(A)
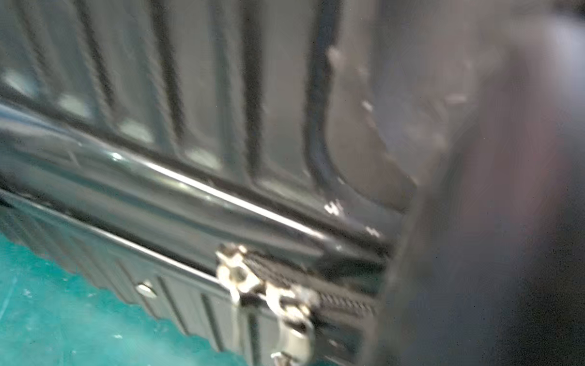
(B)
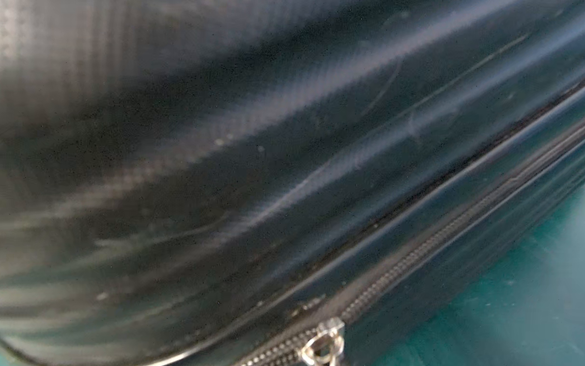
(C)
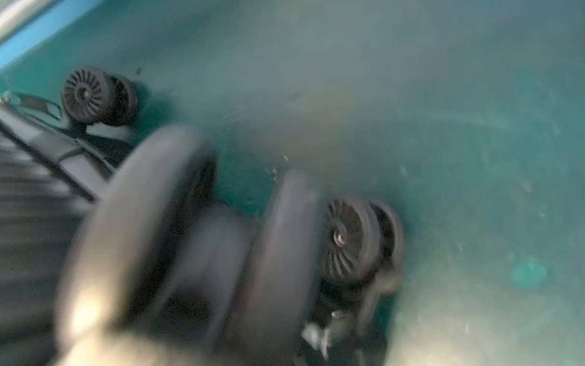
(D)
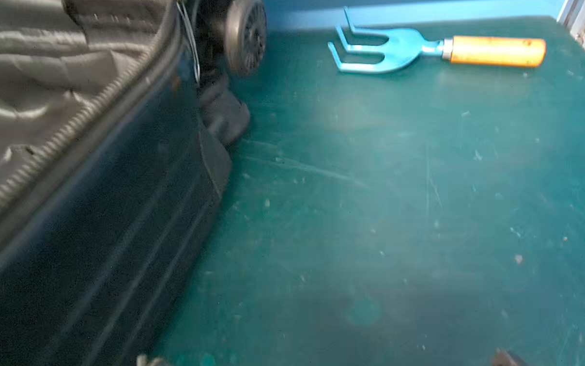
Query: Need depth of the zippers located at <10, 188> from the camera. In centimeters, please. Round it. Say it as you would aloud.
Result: Ten centimetres.
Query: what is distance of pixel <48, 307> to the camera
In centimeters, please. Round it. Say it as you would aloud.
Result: Eleven centimetres.
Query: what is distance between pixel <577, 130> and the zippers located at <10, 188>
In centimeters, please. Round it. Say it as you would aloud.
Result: Thirty-four centimetres.
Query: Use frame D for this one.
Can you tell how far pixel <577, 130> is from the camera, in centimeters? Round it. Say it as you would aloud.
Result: Twenty-four centimetres.
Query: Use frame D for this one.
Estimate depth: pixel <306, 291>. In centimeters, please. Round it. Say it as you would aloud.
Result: Nineteen centimetres.
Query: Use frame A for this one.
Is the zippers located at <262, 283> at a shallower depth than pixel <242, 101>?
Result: No.
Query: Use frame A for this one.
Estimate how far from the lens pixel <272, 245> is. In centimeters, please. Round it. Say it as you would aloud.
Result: Nine centimetres.
